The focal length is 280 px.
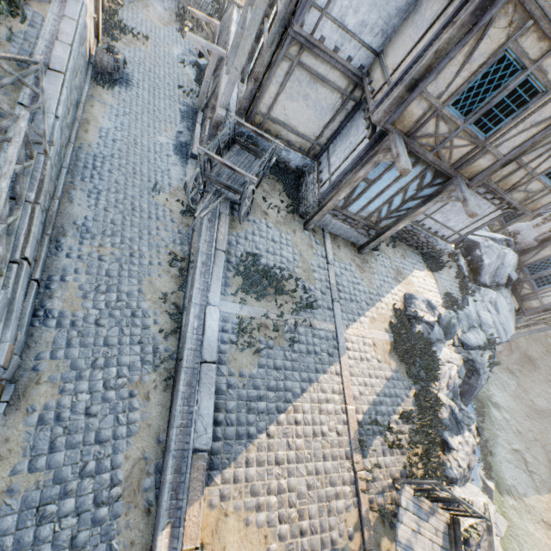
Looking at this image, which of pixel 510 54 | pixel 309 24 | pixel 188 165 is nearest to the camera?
pixel 510 54

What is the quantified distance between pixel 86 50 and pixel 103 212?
809 centimetres

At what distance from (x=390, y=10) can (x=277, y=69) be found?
3072mm

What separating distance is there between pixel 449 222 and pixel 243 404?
454 inches

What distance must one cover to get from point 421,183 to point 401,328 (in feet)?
16.7

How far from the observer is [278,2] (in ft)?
26.3

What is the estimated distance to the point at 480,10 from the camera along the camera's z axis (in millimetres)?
5121

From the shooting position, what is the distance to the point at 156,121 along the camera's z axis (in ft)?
42.9

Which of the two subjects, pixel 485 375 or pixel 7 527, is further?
pixel 485 375

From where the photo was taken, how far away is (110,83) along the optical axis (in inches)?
512

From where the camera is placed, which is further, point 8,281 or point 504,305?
point 504,305

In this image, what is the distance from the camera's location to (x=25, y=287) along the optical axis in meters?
5.44

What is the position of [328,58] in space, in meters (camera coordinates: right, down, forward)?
(1.48, -6.04, 7.69)

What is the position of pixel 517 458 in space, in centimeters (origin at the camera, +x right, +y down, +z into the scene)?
(2159, 1630, 2455)

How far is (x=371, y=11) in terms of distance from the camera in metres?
6.88

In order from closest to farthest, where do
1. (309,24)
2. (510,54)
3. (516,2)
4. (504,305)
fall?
1. (516,2)
2. (510,54)
3. (309,24)
4. (504,305)

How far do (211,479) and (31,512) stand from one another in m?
2.85

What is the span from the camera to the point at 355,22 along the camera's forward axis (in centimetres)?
706

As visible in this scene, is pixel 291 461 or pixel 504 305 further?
pixel 504 305

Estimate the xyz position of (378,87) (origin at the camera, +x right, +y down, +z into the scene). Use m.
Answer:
(2.66, -4.87, 7.12)

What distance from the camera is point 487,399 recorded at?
27.0 metres

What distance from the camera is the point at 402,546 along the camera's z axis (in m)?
5.61

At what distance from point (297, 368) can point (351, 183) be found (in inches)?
217
